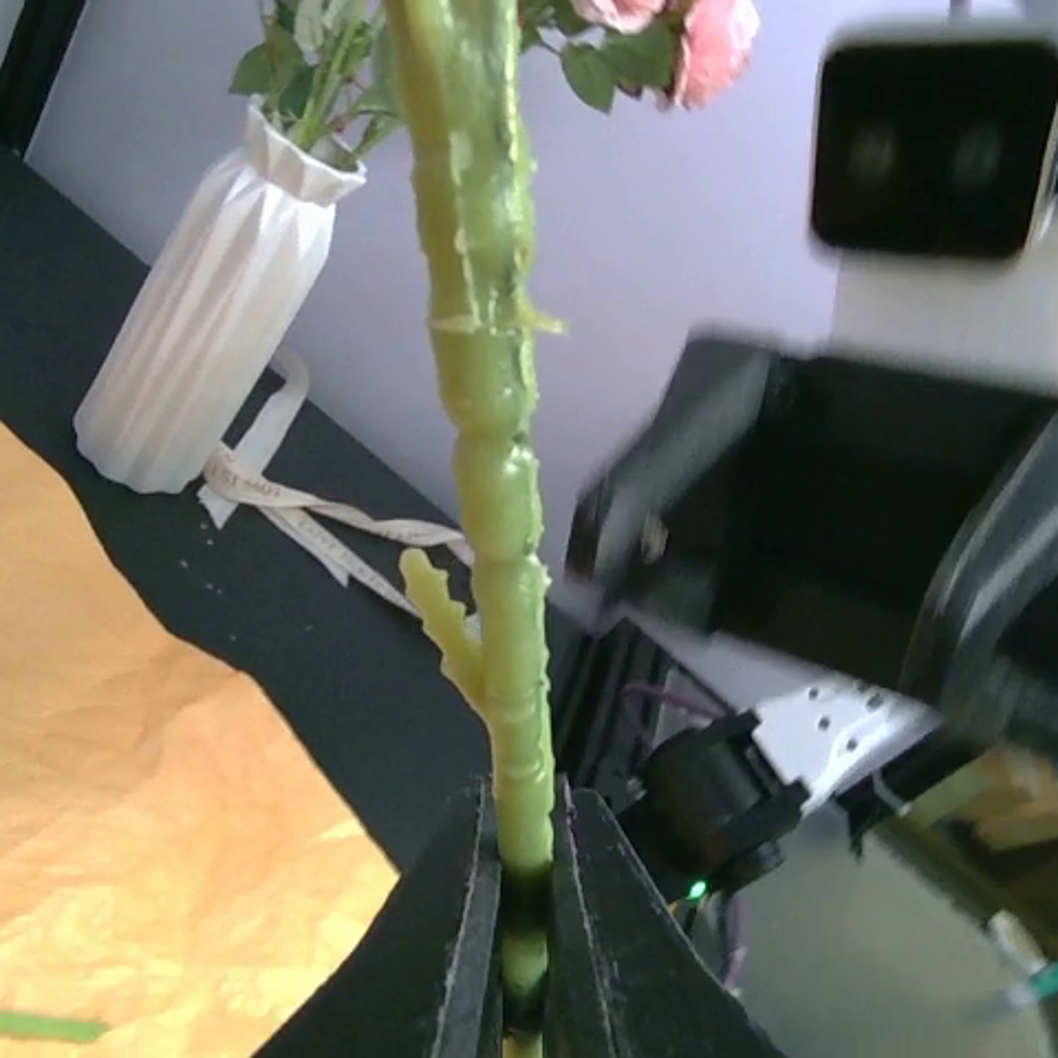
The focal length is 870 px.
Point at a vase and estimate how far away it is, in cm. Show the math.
Pixel: (241, 263)
Edges: (151, 274), (277, 345)
Apparent span = √((277 − 151)² + (345 − 274)²) = 145 px
Physical span ≈ 7.7 cm
Distance = focal length × physical span ÷ apparent span = 870 × 7.7 ÷ 145 = 46.2 cm
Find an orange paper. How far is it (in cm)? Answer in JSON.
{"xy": [73, 821], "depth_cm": 37.0}
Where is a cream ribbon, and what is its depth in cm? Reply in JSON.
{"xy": [236, 479], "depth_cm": 58.8}
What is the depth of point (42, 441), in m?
0.523
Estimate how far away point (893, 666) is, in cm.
17.6
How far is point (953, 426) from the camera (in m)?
0.163
